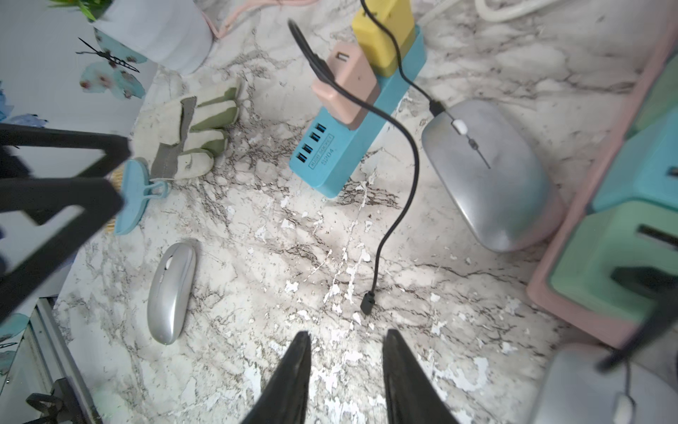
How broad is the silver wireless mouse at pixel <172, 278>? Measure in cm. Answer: About 4.9 centimeters.
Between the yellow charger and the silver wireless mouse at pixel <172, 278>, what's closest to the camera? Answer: The yellow charger.
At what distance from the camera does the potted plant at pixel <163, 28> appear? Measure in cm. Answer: About 33.3 centimeters.
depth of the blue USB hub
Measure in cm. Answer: About 20.9 centimeters.
